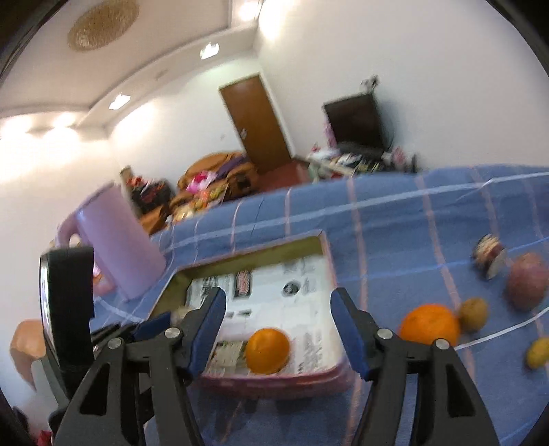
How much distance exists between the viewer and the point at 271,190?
3.18m

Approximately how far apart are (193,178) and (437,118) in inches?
133.63

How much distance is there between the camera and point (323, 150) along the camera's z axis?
206.3cm

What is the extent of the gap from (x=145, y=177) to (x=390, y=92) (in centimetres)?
438.5

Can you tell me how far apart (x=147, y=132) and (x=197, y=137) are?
44.29 inches

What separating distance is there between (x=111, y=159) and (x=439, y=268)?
16.745ft

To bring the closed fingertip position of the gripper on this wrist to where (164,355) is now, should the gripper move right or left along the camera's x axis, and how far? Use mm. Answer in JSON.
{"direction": "left", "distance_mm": 41}

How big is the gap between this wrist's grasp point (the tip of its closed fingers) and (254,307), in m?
0.11

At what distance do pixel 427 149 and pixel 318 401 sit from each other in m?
1.40

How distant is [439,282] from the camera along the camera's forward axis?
6.09 inches

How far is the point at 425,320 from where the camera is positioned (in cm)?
10.6

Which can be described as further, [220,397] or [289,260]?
[289,260]

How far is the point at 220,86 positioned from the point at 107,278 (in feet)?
14.23

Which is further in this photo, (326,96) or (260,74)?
(260,74)

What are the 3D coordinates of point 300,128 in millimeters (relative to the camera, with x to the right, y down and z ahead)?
(389, -1758, 3085)

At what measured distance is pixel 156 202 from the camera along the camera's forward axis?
3434mm

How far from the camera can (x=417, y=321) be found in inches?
4.35

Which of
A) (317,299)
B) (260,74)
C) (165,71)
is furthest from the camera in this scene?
(260,74)

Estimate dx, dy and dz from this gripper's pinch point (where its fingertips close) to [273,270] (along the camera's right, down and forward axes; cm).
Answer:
(-0.5, 0.4, 12.4)

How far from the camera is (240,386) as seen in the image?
0.382 feet

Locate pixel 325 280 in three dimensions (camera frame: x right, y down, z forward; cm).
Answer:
(5.2, 4.7, 22.0)

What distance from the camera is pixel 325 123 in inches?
84.60

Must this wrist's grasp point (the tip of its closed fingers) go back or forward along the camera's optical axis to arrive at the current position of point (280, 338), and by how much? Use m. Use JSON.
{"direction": "forward", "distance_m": 0.019}

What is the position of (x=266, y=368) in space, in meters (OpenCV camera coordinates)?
(-0.008, 0.099, 0.136)

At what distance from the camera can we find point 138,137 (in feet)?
10.83

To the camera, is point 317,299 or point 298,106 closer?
point 317,299

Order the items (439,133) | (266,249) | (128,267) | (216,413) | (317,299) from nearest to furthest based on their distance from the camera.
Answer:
(216,413), (317,299), (266,249), (128,267), (439,133)
